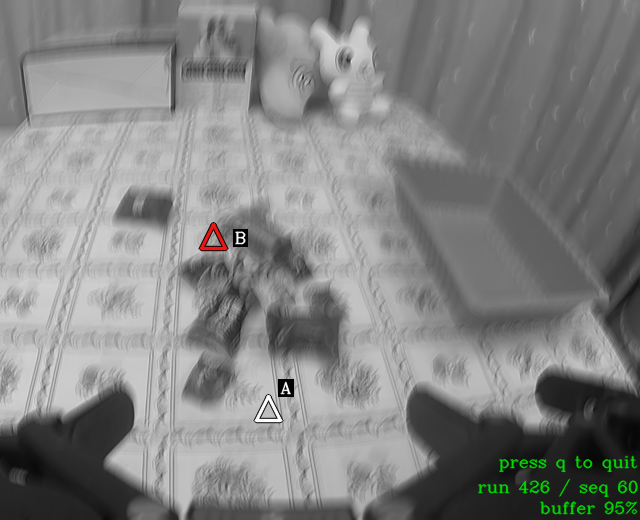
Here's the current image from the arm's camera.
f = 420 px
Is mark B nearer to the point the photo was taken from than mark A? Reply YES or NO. NO.
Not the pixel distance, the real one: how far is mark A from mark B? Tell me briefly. About 0.211 metres, straight-line.
